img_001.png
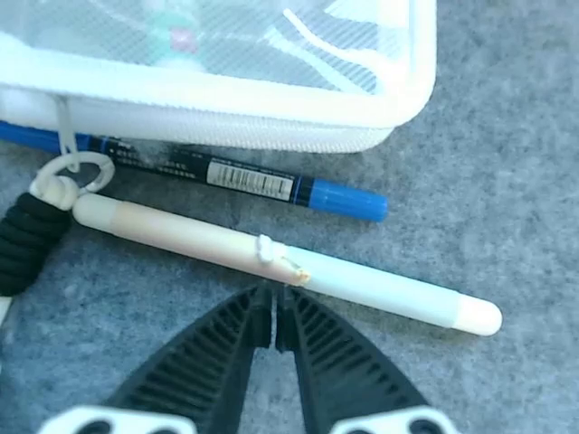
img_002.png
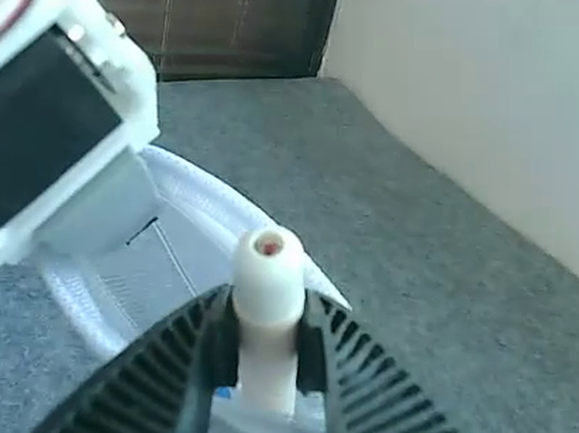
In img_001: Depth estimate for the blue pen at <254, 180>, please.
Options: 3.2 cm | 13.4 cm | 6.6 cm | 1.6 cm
13.4 cm
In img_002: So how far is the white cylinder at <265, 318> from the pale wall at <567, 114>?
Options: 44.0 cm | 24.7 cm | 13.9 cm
44.0 cm
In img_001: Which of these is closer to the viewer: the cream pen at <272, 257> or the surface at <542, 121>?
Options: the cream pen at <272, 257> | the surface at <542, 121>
the cream pen at <272, 257>
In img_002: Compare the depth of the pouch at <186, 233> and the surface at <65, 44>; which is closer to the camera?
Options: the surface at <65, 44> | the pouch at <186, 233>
the surface at <65, 44>
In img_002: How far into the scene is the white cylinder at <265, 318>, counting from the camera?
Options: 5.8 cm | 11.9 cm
11.9 cm
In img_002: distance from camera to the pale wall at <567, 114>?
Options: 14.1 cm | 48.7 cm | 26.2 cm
48.7 cm
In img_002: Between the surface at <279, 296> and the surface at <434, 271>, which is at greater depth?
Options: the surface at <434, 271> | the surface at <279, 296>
the surface at <434, 271>
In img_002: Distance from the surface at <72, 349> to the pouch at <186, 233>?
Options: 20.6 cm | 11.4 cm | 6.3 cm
20.6 cm
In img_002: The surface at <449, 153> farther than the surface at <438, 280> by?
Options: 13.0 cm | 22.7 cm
13.0 cm
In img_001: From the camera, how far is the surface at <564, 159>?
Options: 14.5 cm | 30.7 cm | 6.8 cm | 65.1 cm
14.5 cm
